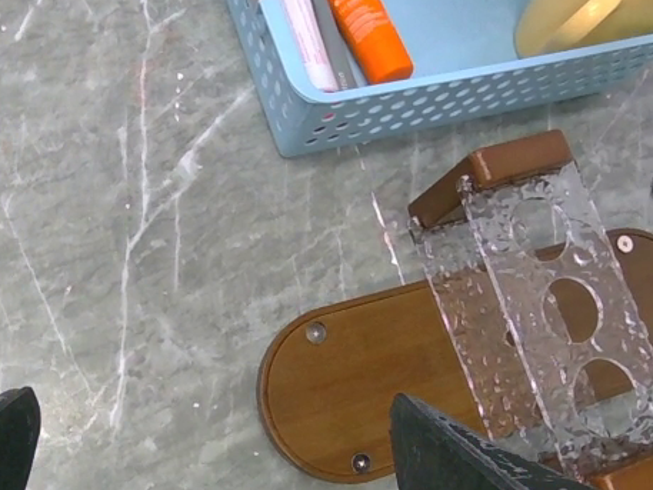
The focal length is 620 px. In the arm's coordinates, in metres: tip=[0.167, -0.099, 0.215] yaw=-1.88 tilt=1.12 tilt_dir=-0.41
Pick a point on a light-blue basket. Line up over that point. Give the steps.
Light-blue basket: pixel (455, 22)
Where the gripper would land: (150, 444)
Offset right in the image: about 0.202 m
Offset up in the image: about 0.302 m
Image right, in the arm's axes = (cos(yaw), sin(yaw)) = (cos(-1.88), sin(-1.88)) = (-0.304, -0.953)
Image up, in the arm's axes = (-sin(yaw), cos(yaw)) = (0.953, -0.304)
Move = offset right * image right + offset up * image up = 0.202 * (-0.304, -0.953) + 0.302 * (0.953, -0.304) = (0.226, -0.284) m
Goal = tip + move = (0.167, -0.099) + (0.226, -0.284) = (0.393, -0.383) m
Distance to move = sqrt(0.226^2 + (-0.284)^2) = 0.363 m
Lined up before the move (within 0.02 m)? 0.363 >= 0.02, so no
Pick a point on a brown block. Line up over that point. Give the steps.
Brown block: pixel (535, 155)
Where the gripper would land: (150, 444)
Offset right in the image: about 0.182 m
Offset up in the image: about 0.145 m
Image right, in the arm's axes = (cos(yaw), sin(yaw)) = (cos(-1.88), sin(-1.88)) = (-0.304, -0.953)
Image up, in the arm's axes = (-sin(yaw), cos(yaw)) = (0.953, -0.304)
Move = offset right * image right + offset up * image up = 0.182 * (-0.304, -0.953) + 0.145 * (0.953, -0.304) = (0.083, -0.218) m
Goal = tip + move = (0.167, -0.099) + (0.083, -0.218) = (0.250, -0.317) m
Distance to move = sqrt(0.083^2 + (-0.218)^2) = 0.233 m
Lined up before the move (within 0.02 m)? 0.233 >= 0.02, so no
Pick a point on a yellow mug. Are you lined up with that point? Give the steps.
Yellow mug: pixel (577, 16)
Where the gripper would land: (150, 444)
Offset right in the image: about 0.223 m
Offset up in the image: about 0.240 m
Image right, in the arm's axes = (cos(yaw), sin(yaw)) = (cos(-1.88), sin(-1.88)) = (-0.304, -0.953)
Image up, in the arm's axes = (-sin(yaw), cos(yaw)) = (0.953, -0.304)
Move = offset right * image right + offset up * image up = 0.223 * (-0.304, -0.953) + 0.240 * (0.953, -0.304) = (0.161, -0.285) m
Goal = tip + move = (0.167, -0.099) + (0.161, -0.285) = (0.328, -0.384) m
Distance to move = sqrt(0.161^2 + (-0.285)^2) = 0.327 m
Lined up (within 0.02 m)? 0.327 >= 0.02, so no
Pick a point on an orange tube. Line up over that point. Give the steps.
Orange tube: pixel (362, 16)
Where the gripper would land: (150, 444)
Offset right in the image: about 0.120 m
Offset up in the image: about 0.271 m
Image right, in the arm's axes = (cos(yaw), sin(yaw)) = (cos(-1.88), sin(-1.88)) = (-0.304, -0.953)
Image up, in the arm's axes = (-sin(yaw), cos(yaw)) = (0.953, -0.304)
Move = offset right * image right + offset up * image up = 0.120 * (-0.304, -0.953) + 0.271 * (0.953, -0.304) = (0.222, -0.197) m
Goal = tip + move = (0.167, -0.099) + (0.222, -0.197) = (0.389, -0.296) m
Distance to move = sqrt(0.222^2 + (-0.197)^2) = 0.297 m
Lined up before the move (within 0.02 m)? 0.297 >= 0.02, so no
